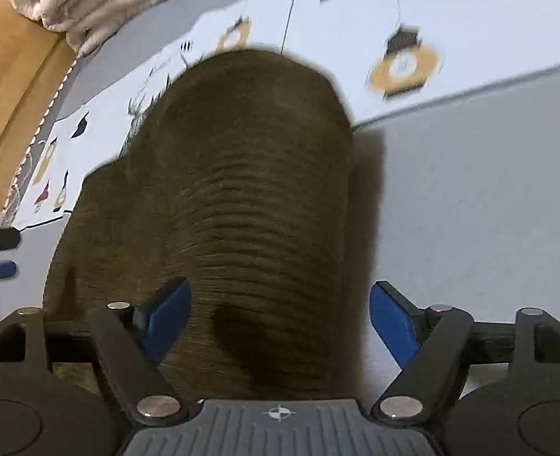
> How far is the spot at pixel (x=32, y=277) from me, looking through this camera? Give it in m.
The depth is 0.598 m.
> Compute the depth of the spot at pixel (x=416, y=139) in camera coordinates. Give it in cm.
It's about 26.3 cm away.
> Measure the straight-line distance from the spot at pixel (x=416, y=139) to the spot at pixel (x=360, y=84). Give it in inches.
It comes to 3.2 in.
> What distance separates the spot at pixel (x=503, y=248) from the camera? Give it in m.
Its depth is about 0.199 m.
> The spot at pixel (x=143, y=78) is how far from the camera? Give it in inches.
The spot at pixel (x=143, y=78) sits about 25.3 in away.
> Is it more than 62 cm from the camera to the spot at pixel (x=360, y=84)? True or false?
false
